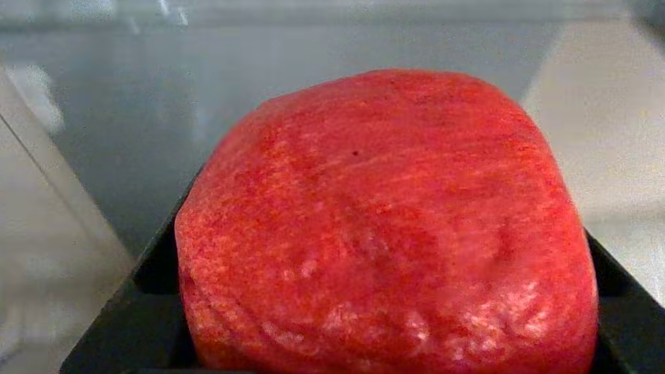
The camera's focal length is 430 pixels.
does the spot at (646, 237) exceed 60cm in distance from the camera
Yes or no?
Yes.
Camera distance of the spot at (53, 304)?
97.7cm.
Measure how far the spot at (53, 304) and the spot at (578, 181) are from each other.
122.4cm.
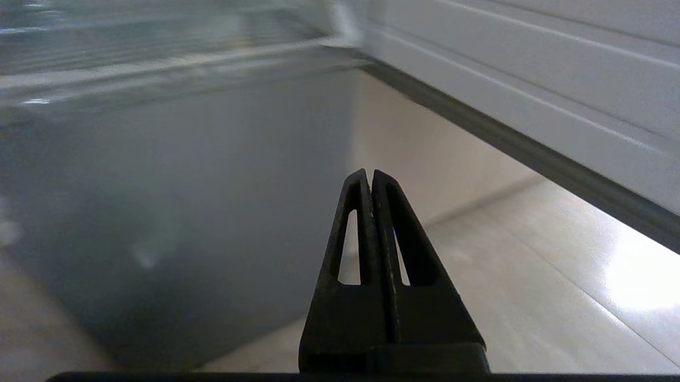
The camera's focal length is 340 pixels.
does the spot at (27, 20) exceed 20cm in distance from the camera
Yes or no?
Yes.
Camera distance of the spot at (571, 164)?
32.0cm.
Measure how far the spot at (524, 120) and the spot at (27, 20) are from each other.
61.4cm.
